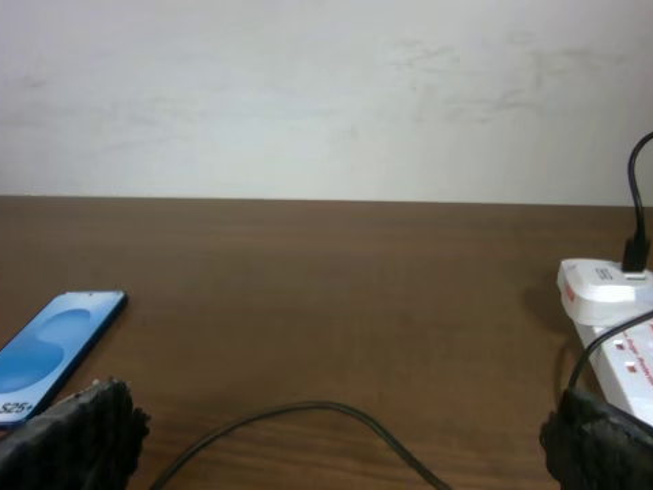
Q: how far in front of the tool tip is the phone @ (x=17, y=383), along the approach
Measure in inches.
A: 7.3 in.
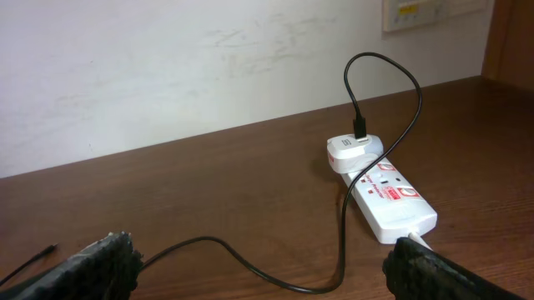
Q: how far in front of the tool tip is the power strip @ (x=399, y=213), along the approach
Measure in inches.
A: 6.3 in.
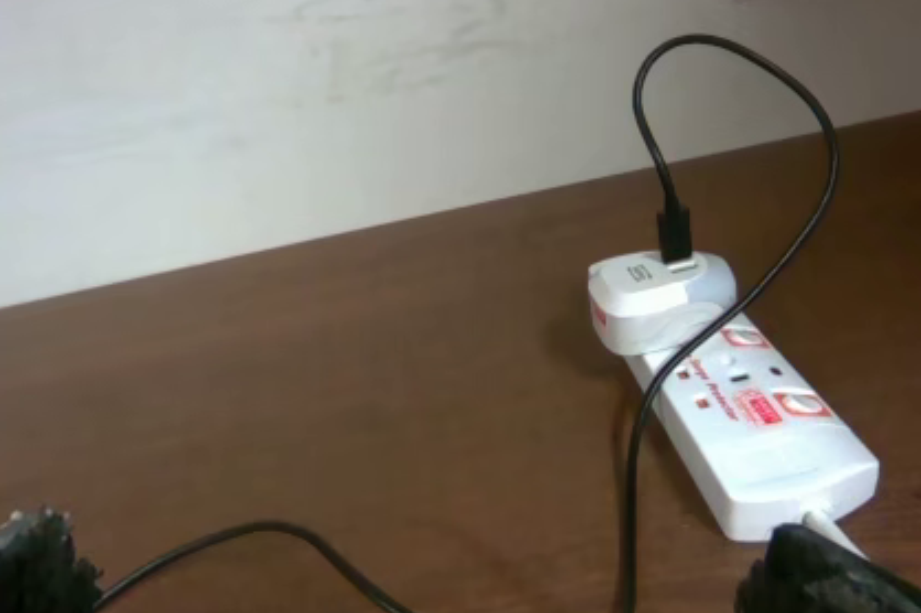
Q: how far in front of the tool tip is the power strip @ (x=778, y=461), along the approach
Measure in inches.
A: 6.3 in.
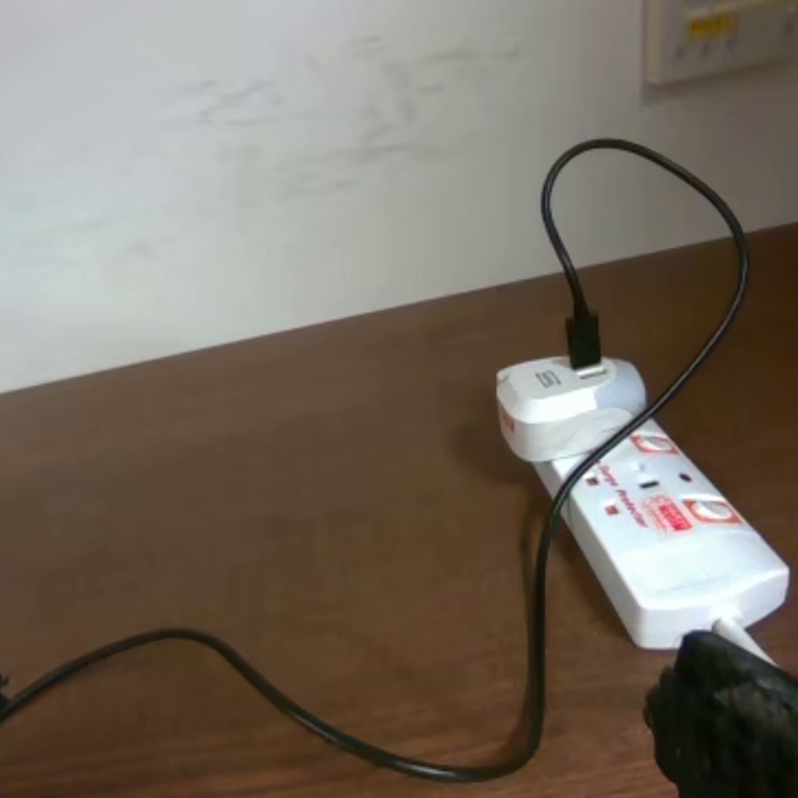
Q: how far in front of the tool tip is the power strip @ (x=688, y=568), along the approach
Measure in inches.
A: 6.3 in.
